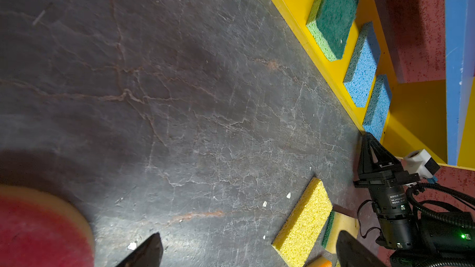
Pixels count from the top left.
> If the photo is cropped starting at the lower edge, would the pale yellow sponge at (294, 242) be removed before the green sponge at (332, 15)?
yes
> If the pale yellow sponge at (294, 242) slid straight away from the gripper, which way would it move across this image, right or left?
right
